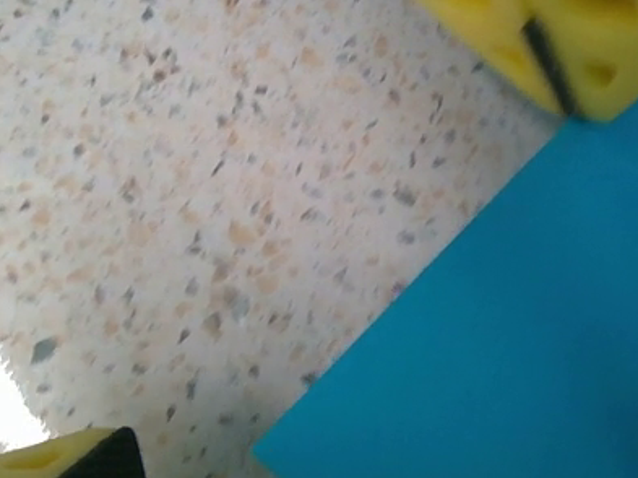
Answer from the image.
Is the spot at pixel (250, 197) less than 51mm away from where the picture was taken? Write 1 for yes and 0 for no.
0
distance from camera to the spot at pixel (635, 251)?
12.4cm
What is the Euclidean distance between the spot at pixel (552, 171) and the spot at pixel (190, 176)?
7.3cm
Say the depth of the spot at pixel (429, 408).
12.1cm
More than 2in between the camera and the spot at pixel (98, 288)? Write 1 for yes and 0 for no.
1
